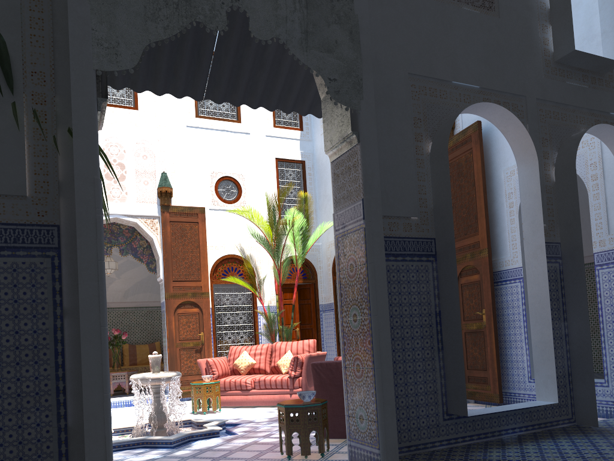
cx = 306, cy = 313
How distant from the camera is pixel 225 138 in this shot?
725 cm

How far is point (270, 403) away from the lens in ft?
18.3

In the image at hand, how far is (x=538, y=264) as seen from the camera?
300 centimetres

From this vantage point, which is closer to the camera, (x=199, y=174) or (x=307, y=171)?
(x=199, y=174)

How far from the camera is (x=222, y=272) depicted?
7.11 m

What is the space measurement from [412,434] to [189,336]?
462 centimetres

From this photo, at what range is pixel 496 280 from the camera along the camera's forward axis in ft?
15.3

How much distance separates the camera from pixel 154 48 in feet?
9.07

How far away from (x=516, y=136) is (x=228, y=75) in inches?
66.4

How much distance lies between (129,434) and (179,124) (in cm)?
434

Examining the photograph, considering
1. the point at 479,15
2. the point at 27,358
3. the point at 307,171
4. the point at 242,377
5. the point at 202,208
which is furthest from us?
the point at 307,171

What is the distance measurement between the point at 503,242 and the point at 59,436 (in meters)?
3.86

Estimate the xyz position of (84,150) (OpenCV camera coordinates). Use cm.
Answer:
(-77, -56, 182)

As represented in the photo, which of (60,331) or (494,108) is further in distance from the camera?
(494,108)

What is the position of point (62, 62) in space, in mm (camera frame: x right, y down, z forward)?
(-976, -1001, 2092)

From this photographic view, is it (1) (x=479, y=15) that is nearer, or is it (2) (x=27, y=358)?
(2) (x=27, y=358)

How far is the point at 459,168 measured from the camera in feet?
16.1

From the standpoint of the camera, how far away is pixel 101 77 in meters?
2.10

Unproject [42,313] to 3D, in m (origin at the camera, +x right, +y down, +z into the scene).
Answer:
(-1.00, 0.00, 1.99)

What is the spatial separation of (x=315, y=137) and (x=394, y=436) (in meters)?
6.35

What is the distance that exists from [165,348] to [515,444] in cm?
502

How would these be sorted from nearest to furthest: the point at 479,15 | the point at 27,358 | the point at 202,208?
the point at 27,358 < the point at 479,15 < the point at 202,208

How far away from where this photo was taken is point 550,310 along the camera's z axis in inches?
116
